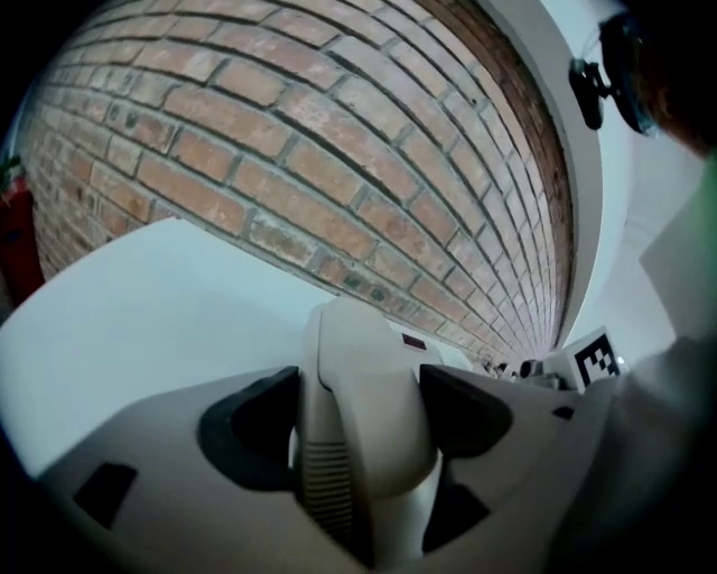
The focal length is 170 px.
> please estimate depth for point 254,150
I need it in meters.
approximately 0.165 m
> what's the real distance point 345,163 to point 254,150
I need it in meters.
approximately 0.123 m
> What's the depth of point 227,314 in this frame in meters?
approximately 0.137 m
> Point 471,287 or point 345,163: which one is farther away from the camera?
point 471,287
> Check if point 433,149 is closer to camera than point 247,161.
no
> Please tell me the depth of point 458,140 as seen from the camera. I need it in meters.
approximately 0.204 m
